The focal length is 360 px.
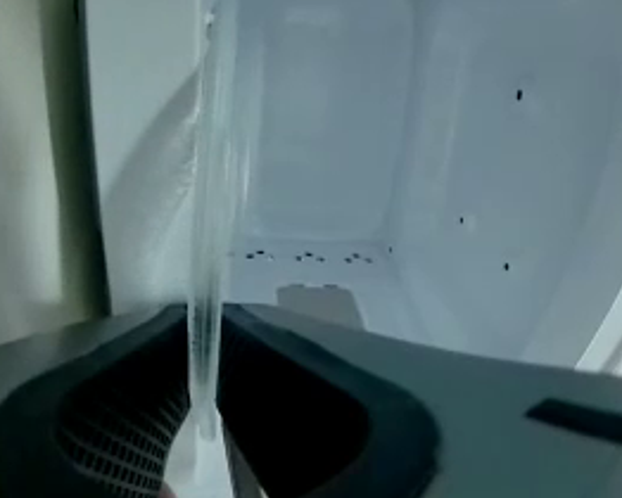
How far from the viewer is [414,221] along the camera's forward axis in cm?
32.5

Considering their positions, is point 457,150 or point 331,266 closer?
point 457,150

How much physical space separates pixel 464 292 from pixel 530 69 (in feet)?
0.48

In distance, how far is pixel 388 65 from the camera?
28.7cm

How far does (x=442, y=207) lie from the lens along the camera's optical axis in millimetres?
291

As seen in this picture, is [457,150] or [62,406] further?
[457,150]

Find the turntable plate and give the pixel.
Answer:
(210,200)

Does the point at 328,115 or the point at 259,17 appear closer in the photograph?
the point at 259,17

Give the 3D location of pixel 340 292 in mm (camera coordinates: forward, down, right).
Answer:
(312, 36, 24)

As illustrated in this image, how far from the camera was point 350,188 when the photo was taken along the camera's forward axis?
339 mm

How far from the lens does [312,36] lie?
0.26 meters

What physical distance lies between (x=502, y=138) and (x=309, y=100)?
0.15 meters

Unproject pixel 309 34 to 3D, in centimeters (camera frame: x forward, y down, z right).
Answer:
(26.3, -17.3, 0.7)

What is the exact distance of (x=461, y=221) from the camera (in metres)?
0.27

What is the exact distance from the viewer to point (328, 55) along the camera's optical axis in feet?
0.90

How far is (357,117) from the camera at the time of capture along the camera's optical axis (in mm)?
307

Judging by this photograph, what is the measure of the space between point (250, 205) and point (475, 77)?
0.22 metres

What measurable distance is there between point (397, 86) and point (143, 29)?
0.863 ft
